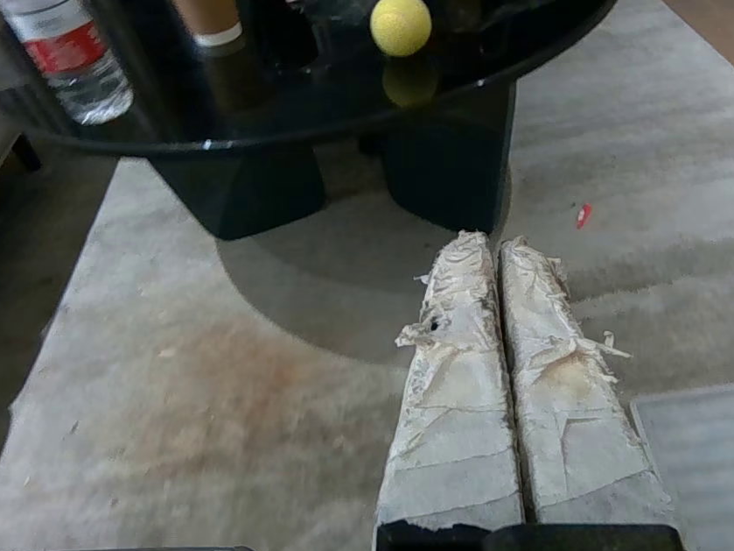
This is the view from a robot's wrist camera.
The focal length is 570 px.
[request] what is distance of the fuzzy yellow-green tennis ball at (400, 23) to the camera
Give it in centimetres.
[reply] 59.4 cm.
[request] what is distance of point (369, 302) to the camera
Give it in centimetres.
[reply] 96.7 cm.
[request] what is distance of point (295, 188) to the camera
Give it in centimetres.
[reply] 110.1 cm.
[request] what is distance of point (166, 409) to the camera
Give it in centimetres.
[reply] 90.8 cm.
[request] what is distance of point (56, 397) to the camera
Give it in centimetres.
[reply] 97.2 cm.
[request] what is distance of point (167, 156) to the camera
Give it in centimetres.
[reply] 59.5 cm.
